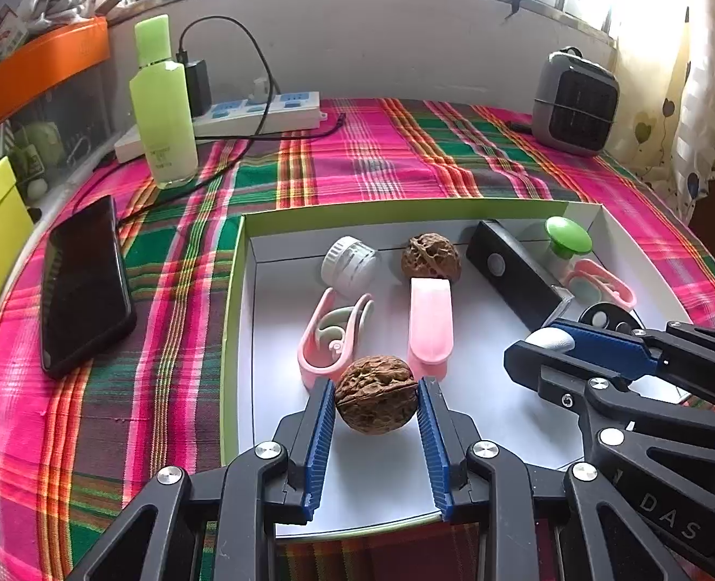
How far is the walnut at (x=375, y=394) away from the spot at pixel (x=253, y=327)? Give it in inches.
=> ~3 inches
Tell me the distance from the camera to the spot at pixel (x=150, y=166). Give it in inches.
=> I'd estimate 9 inches.
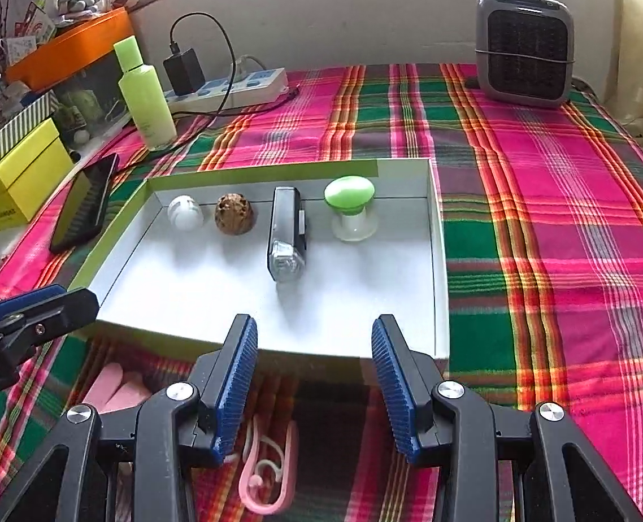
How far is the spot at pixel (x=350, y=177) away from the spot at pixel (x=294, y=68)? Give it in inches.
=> ~18 inches
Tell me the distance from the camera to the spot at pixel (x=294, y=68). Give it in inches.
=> I'd estimate 22 inches.
